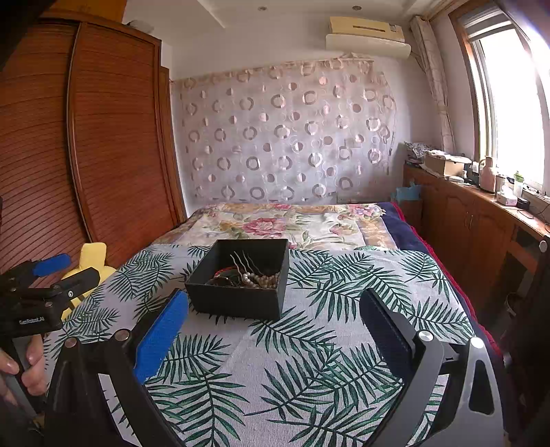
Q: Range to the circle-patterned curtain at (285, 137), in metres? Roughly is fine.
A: 1.96 m.
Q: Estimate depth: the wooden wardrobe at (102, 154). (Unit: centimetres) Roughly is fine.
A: 73 cm.
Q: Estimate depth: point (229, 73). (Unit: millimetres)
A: 1722 mm.
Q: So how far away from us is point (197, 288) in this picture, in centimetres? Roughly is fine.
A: 26 cm.
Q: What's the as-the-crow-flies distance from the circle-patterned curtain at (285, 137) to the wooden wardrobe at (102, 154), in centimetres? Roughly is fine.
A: 165 cm.
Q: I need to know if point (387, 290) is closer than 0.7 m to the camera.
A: Yes.
